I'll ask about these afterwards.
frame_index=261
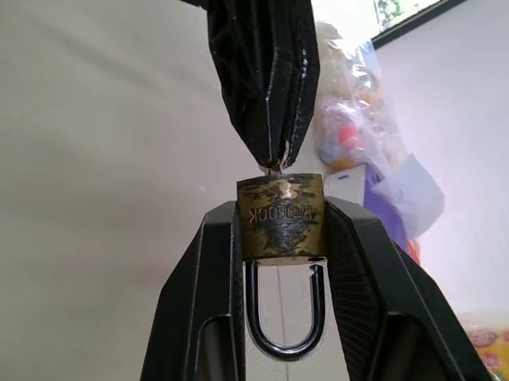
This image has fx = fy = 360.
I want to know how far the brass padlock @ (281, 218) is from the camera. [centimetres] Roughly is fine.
9
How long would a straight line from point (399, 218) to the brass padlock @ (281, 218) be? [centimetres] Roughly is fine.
41
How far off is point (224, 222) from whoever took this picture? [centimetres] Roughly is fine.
8
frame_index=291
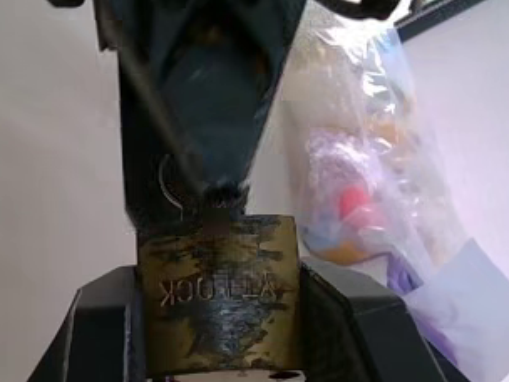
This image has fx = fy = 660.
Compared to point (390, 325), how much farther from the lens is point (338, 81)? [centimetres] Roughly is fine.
46
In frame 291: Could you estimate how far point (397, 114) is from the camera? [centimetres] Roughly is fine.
61
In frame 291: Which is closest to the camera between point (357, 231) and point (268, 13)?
point (268, 13)
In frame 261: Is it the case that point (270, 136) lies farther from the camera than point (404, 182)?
no
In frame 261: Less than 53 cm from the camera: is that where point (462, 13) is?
no
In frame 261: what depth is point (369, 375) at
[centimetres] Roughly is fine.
6
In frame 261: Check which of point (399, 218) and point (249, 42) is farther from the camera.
point (399, 218)
